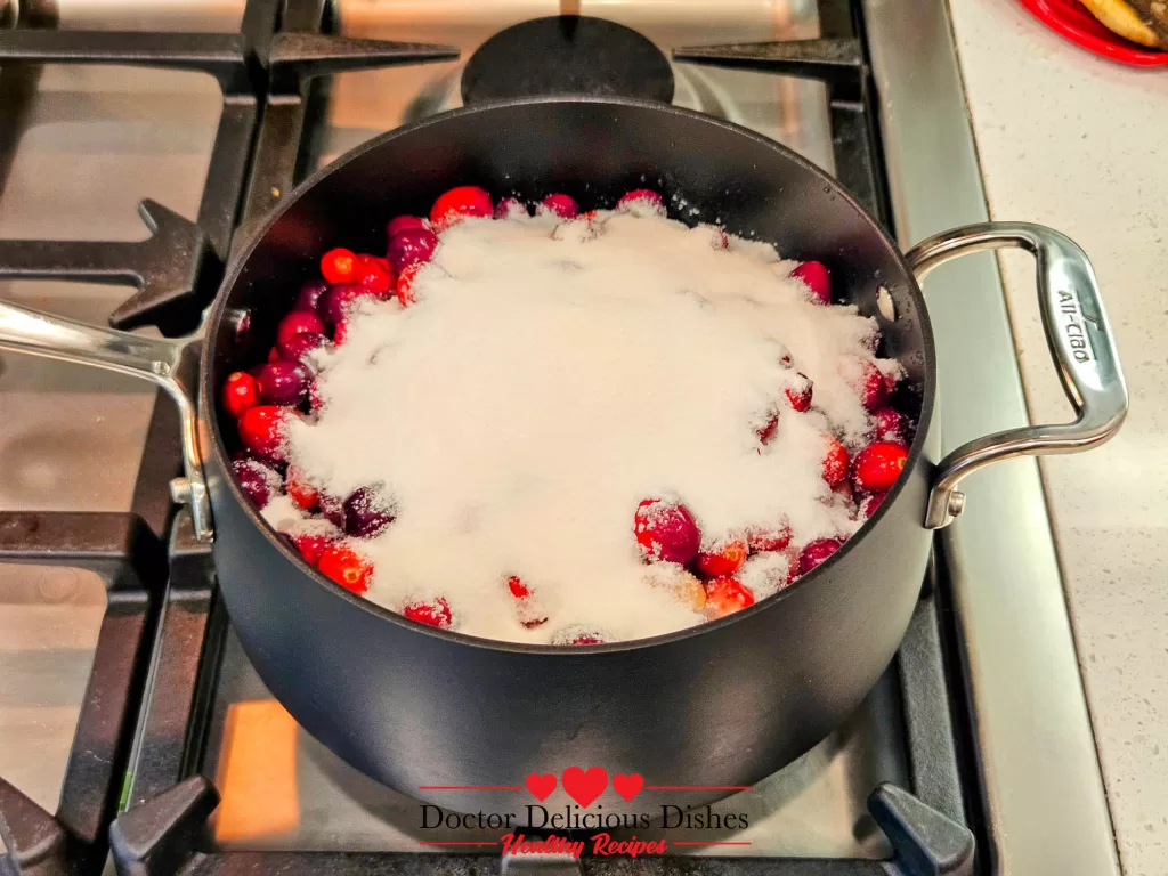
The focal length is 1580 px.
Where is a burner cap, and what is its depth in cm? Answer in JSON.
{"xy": [566, 62], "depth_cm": 68.2}
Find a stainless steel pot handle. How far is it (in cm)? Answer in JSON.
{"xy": [1064, 341], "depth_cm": 46.7}
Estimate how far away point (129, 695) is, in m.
0.521
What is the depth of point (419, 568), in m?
0.472
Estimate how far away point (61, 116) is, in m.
0.701
